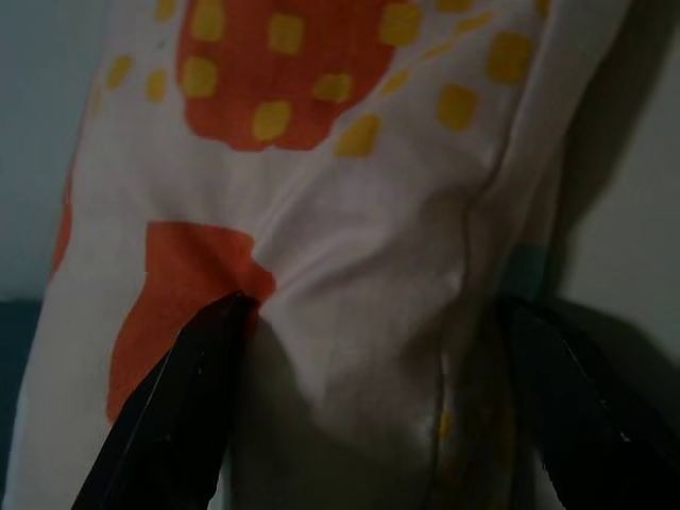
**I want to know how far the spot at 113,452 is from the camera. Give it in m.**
The depth is 0.069m.

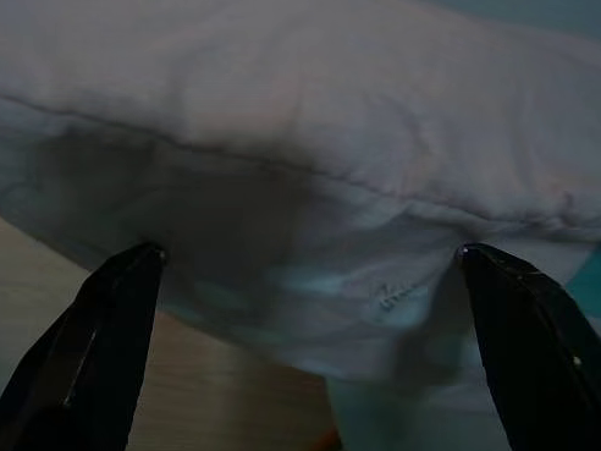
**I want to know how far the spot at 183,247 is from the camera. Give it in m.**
The depth is 0.104m.

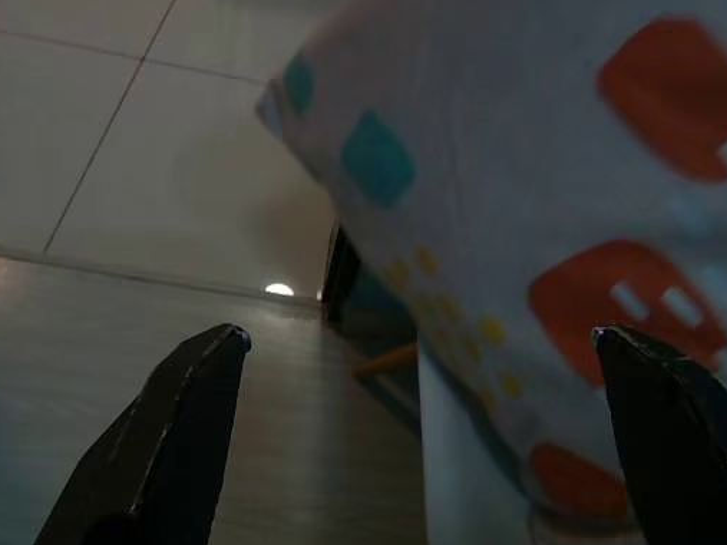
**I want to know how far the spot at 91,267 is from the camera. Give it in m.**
The depth is 0.955m.

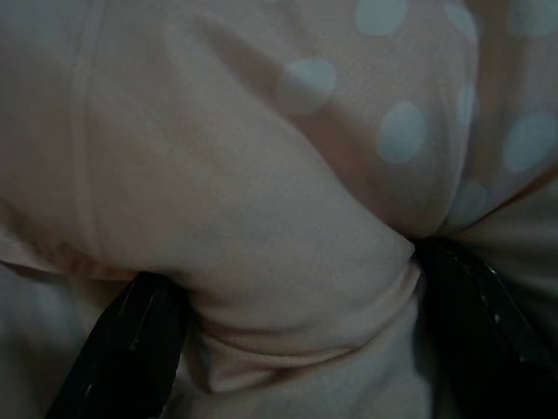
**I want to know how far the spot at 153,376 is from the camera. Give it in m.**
The depth is 0.074m.

